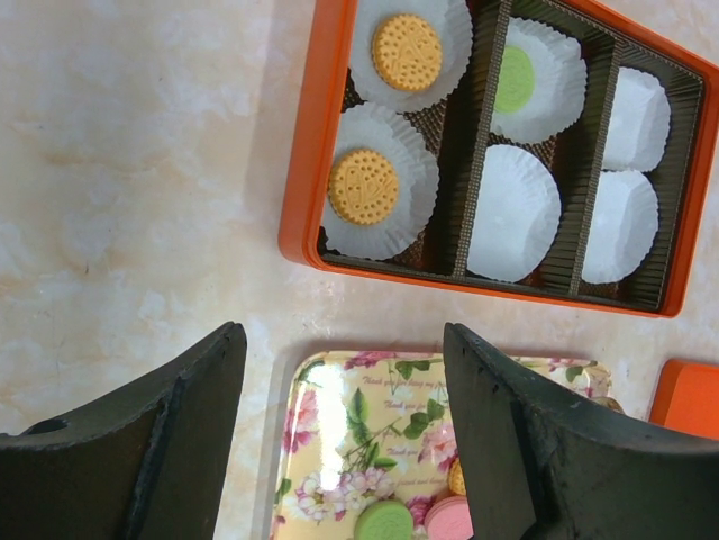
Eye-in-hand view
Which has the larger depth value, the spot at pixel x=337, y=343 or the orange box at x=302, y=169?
the spot at pixel x=337, y=343
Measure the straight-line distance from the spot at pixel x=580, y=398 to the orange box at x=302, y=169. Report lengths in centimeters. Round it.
22 centimeters
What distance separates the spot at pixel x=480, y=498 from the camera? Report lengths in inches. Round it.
4 inches
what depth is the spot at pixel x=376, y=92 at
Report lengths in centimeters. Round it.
31 centimeters
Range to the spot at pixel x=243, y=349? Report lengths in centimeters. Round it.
15 centimeters
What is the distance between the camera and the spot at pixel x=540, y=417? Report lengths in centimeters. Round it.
8 centimeters
